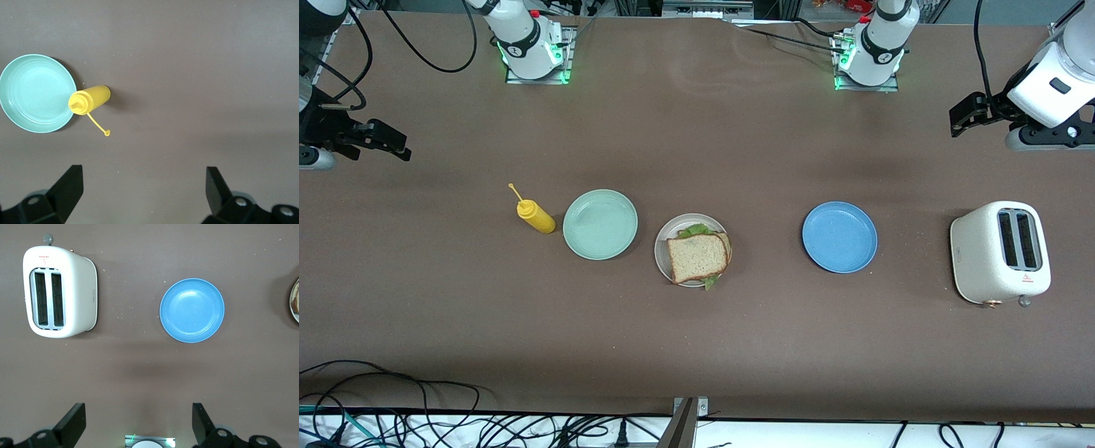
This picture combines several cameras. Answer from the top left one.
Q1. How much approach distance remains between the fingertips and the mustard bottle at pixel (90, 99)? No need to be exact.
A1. 24 centimetres

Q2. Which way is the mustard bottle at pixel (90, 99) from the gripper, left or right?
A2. Left

